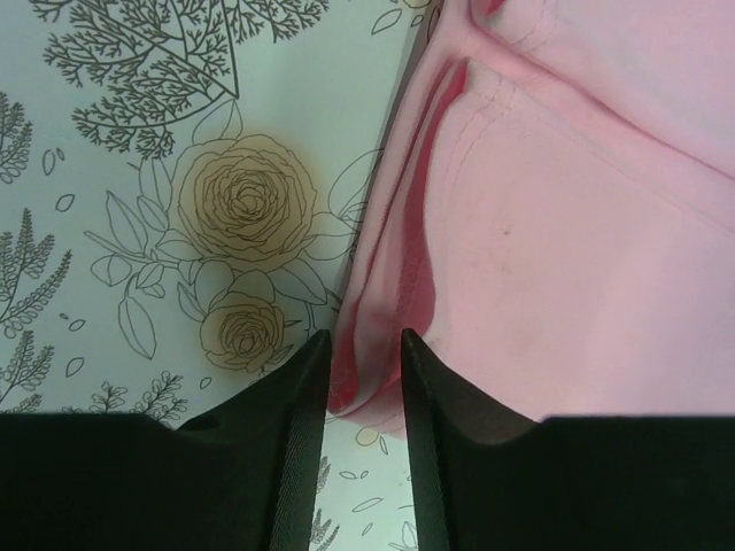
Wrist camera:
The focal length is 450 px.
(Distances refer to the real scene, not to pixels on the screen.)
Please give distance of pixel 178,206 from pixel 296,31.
Approx. 0.057 m.
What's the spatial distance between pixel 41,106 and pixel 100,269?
Approx. 0.042 m.
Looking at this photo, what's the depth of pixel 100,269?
Approx. 0.123 m.
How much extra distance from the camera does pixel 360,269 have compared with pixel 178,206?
Approx. 0.021 m.
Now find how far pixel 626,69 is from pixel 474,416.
Approx. 0.142 m.
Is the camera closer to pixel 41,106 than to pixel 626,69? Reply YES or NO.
YES.
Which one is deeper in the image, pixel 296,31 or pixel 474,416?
Pixel 296,31.
